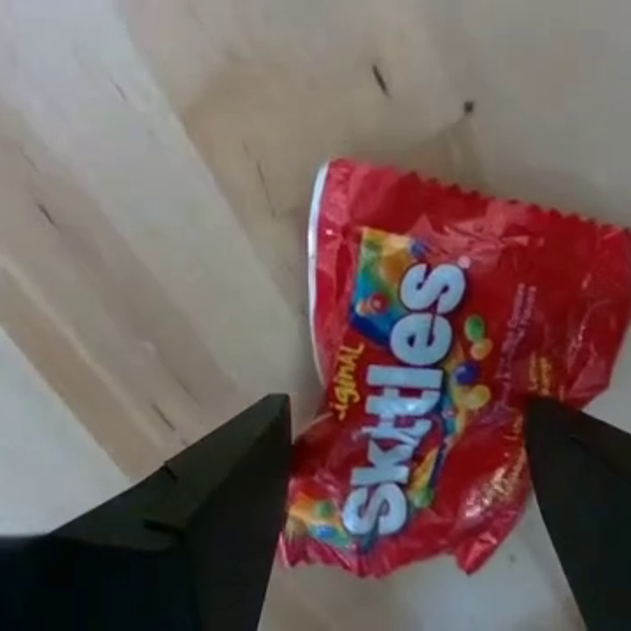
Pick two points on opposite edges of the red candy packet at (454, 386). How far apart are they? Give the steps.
True size ≈ 7.5 cm
Edges: (421, 557), (492, 198)
Size in pixels = sqrt((492 - 421)^2 + (557 - 198)^2) = 366 px
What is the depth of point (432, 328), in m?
0.10
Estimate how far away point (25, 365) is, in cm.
10.5
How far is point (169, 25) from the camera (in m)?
0.09
